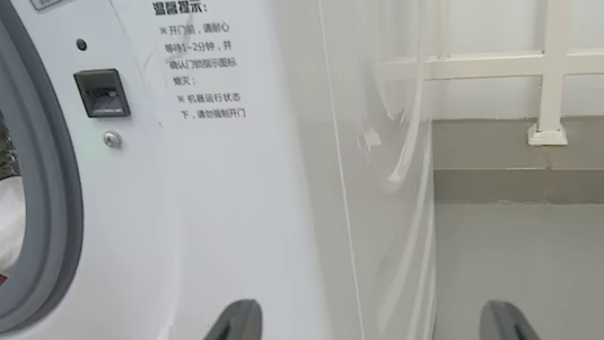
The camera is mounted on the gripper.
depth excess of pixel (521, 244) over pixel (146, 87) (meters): 0.597
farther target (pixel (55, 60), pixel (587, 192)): pixel (587, 192)
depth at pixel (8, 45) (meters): 0.261
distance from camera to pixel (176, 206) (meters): 0.253
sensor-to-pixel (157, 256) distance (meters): 0.292
